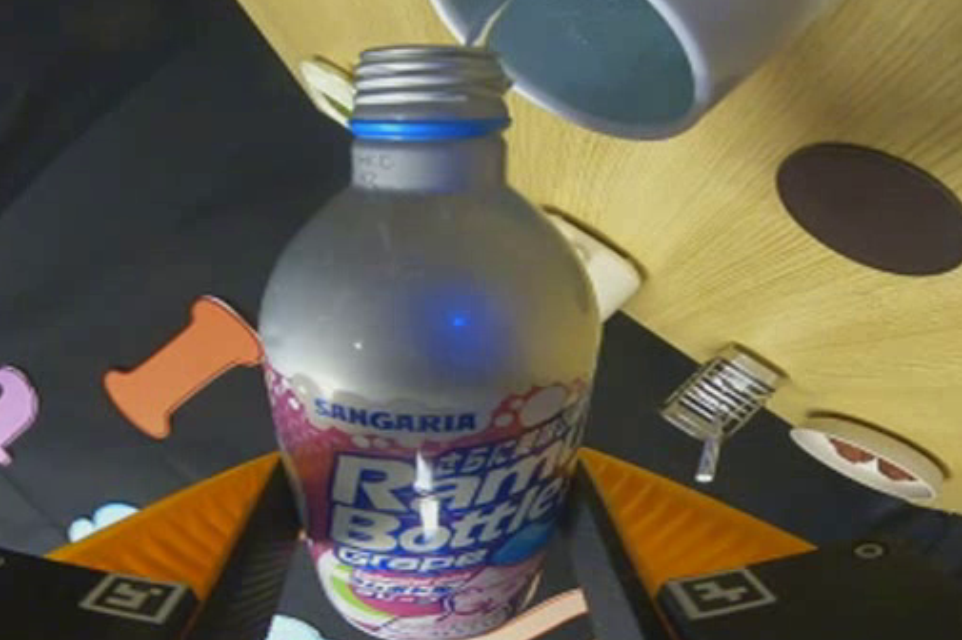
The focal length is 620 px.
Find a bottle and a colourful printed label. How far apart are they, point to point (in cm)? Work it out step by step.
Bottle: pixel (433, 301), depth ~ 9.2 cm
Colourful printed label: pixel (433, 479), depth ~ 9.7 cm
Gap in the image plane ~ 3.5 cm
Depth gap = 9.7 - 9.2 = 0.5 cm
Straight-line distance = sqrt(gap in the image plane**2 + depth gap**2) = sqrt(3.5**2 + 0.5**2) = 3.5 cm
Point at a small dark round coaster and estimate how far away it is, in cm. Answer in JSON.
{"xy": [873, 206], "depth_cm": 17.9}
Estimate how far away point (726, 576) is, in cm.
7.0
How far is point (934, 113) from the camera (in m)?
0.13
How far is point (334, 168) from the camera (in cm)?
68.4
